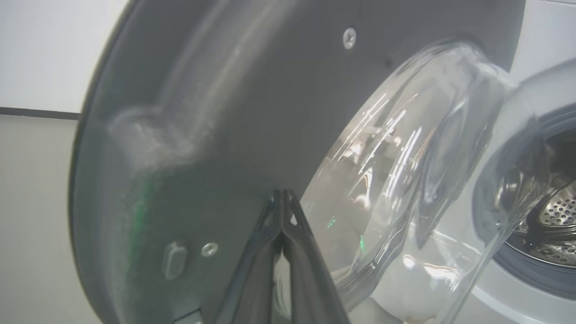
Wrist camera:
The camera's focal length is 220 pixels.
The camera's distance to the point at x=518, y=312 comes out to 0.37 meters.
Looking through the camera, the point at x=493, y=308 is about 0.39 meters away.
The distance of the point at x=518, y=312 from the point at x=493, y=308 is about 0.04 meters.
